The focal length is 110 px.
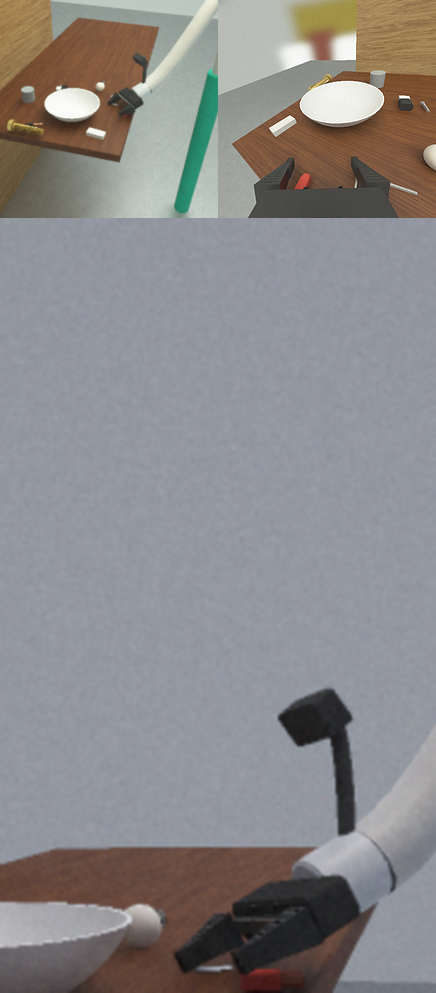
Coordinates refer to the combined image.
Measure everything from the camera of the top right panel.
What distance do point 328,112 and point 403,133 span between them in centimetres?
16.3

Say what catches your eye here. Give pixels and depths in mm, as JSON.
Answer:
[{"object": "hex key", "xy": [393, 186], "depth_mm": 138}, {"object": "plug", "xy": [405, 103], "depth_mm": 247}, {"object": "cylinder", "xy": [377, 78], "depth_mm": 345}, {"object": "bowl", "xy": [342, 103], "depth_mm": 310}, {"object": "block", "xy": [282, 126], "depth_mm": 247}, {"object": "bolt", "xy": [424, 106], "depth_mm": 248}]

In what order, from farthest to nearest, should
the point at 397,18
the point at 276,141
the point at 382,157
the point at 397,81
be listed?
the point at 397,18
the point at 397,81
the point at 276,141
the point at 382,157

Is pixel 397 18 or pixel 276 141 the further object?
pixel 397 18

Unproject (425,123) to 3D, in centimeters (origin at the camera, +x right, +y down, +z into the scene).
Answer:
(19.1, 2.9, 21.7)

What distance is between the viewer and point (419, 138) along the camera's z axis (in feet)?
0.630

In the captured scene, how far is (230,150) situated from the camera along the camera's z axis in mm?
1406

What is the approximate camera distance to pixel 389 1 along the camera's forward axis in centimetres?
48.2

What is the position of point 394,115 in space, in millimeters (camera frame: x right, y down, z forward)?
(151, 14, 248)

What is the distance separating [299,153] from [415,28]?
2.203 feet

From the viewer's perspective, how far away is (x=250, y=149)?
22.1 cm

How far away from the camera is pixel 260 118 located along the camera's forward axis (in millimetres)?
1936

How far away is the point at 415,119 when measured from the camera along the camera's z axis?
0.230m

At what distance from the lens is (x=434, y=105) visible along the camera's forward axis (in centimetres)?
25.8

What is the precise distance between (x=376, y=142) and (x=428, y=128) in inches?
4.09

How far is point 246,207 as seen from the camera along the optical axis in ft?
2.914

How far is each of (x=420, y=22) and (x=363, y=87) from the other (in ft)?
1.482

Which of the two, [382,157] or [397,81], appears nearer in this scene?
[382,157]
